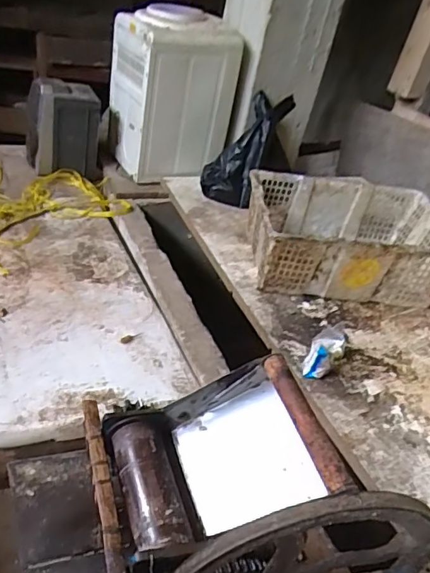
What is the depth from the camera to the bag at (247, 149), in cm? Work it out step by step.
Edge pixels: (293, 96), (218, 202)
True size across the view ≈ 38.9 cm
Apparent size = sqrt((293 - 218)^2 + (202 - 96)^2) = 130 px
Focal length ≈ 500 px
Depth = focal length * true size / apparent size = 500 * 38.9 / 130 = 149.6 cm
